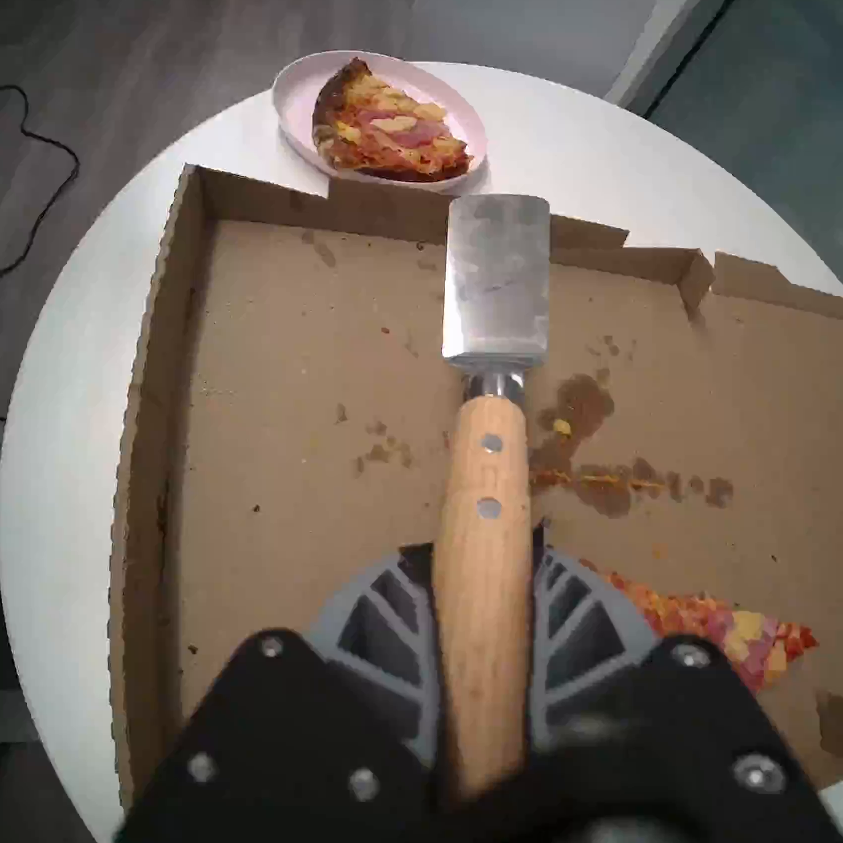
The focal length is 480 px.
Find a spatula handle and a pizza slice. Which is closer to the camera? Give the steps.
Spatula handle: pixel (482, 556), depth ≈ 9.9 cm
Pizza slice: pixel (372, 131), depth ≈ 36.7 cm
Depths: 9.9 < 36.7
Closer: spatula handle
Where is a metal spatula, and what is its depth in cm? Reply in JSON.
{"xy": [500, 233], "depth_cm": 19.9}
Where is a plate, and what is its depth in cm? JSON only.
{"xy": [297, 86], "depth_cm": 39.1}
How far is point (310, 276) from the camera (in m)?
0.314
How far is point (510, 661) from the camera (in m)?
0.086
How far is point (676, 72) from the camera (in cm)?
104.0
